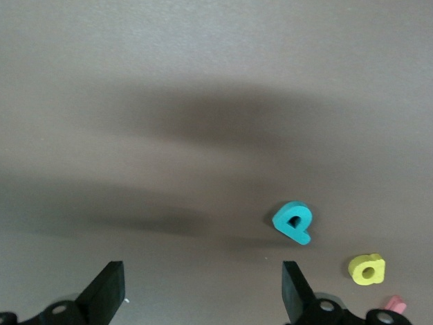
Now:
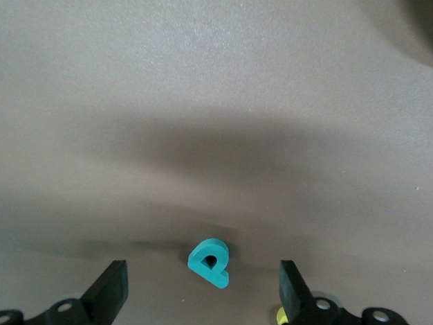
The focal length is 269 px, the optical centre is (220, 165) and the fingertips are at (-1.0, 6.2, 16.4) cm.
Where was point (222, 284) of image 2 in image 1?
[304, 241]
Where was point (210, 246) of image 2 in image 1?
[295, 208]
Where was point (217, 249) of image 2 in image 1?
[301, 209]
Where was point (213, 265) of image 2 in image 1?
[296, 225]
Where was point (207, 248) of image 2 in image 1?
[293, 210]
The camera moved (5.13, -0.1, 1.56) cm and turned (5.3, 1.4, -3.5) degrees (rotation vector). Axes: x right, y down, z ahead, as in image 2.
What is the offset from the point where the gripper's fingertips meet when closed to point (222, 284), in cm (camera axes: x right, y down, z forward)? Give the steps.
In image 1: (304, 241)
Lens distortion: small
With the camera's turn undone = (304, 241) rotated by (-5.3, -1.4, 3.5) degrees = (294, 273)
Shift in x = 294 - 222 = 72 px
Pixels from centre = 294 - 220 = 74 px
Depth = (focal length × move right - pixels from centre × move ahead) / shift = (269 × 5.13 - 74 × 1.56) / 72 = (1379.97 - 115.44) / 72 = 1264.53 / 72 = 17.6 cm
Right of the camera = (x - centre x) × depth / focal length = (222 - 220) × 17.6 / 269 = 0.1 cm
Down from the camera = (y - centre y) × depth / focal length = (284 - 165) × 17.6 / 269 = 7.8 cm
Offset = (right, down, depth) - fingertips = (0.1, 7.8, 17.6) - (-1.0, 6.2, 16.4) = (1.1, 1.6, 1.2) cm
Would closing now pinch that exact spot? maybe
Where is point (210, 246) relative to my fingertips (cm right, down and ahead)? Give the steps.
In image 1: (295, 208)
Lens distortion: small
With the camera's turn undone = (295, 208) rotated by (-5.3, -1.4, 3.5) degrees = (286, 238)
Shift in x = 286 - 210 = 76 px
Pixels from centre = 286 - 220 = 66 px
Depth = (focal length × move right - pixels from centre × move ahead) / shift = (269 × 5.13 - 66 × 1.56) / 76 = (1379.97 - 102.96) / 76 = 1277.01 / 76 = 16.8 cm
Right of the camera = (x - centre x) × depth / focal length = (210 - 220) × 16.8 / 269 = -0.6 cm
Down from the camera = (y - centre y) × depth / focal length = (246 - 165) × 16.8 / 269 = 5.1 cm
Offset = (right, down, depth) - fingertips = (-0.6, 5.1, 16.8) - (-1.0, 6.2, 16.4) = (0.4, -1.1, 0.4) cm
Would closing now pinch that exact spot? maybe
